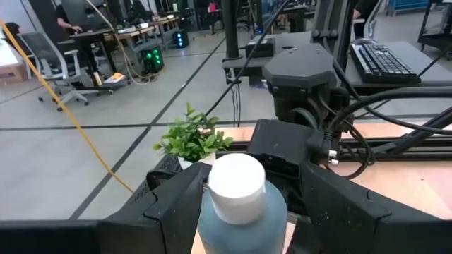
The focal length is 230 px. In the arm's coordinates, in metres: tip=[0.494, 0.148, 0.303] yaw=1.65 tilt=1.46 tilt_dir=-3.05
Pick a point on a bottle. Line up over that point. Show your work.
Bottle: pixel (242, 223)
Spot straight below the gripper: (249, 169)
Gap right in the image: about -0.007 m
Gap up in the image: about -0.011 m
Image right, in the arm's axes = (cos(yaw), sin(yaw)) = (cos(1.65), sin(1.65)) = (-0.079, 0.997)
Image up, in the arm's axes = (-sin(yaw), cos(yaw)) = (-0.997, -0.079)
Move = gap right * image right + gap up * image up = -0.007 * (-0.079, 0.997) + (-0.011) * (-0.997, -0.079) = (0.012, -0.006) m
Target = tip + move = (0.494, 0.148) + (0.012, -0.006) = (0.506, 0.142) m
Length of the move = sqrt(0.012^2 + (-0.006)^2) = 0.013 m
Lined up before the move (within 0.02 m)? 0.013 < 0.02, so yes
